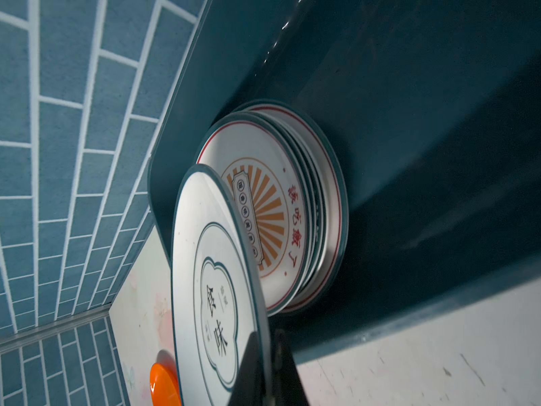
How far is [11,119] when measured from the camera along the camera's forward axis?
22.5 cm

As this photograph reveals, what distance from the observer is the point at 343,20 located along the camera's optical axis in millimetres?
192

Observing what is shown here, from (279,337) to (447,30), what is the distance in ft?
0.636

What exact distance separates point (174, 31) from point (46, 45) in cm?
11.1

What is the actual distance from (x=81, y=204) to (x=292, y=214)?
36.6 cm

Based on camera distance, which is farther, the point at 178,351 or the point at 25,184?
the point at 25,184

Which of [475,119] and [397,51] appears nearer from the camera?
[475,119]

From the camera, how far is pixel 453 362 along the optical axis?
0.155m

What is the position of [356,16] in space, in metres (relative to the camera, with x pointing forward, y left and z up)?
(0.185, -0.066, 0.136)

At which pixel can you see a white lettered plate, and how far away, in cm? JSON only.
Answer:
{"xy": [212, 281], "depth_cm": 15.5}

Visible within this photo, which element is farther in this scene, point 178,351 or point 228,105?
point 228,105

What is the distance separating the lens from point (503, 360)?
0.457ft

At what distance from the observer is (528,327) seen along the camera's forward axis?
132mm

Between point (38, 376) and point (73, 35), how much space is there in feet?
2.868

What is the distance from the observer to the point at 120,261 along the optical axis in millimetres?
577

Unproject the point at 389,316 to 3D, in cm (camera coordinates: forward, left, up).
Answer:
(11.3, -5.9, -5.3)

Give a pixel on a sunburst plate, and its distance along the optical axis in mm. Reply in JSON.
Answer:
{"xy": [272, 217], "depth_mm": 201}

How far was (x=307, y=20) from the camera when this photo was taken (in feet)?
0.693

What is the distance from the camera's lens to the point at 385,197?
17.6 centimetres
